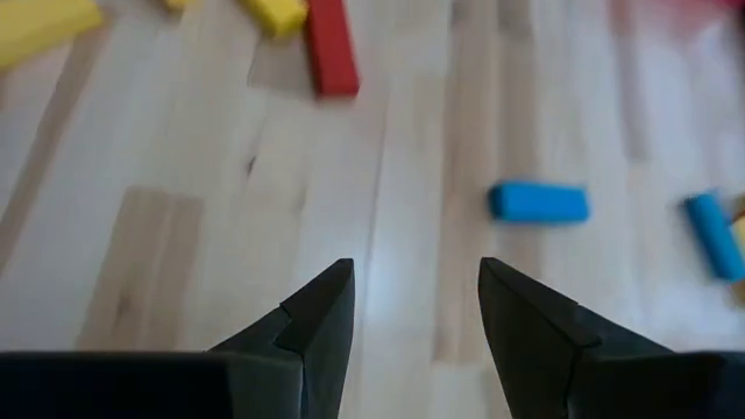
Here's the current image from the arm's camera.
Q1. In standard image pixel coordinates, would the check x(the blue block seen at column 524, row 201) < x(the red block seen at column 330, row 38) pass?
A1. No

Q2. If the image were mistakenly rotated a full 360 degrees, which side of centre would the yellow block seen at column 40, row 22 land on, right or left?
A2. Left

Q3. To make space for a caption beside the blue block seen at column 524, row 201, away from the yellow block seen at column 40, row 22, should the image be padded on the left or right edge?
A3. Right

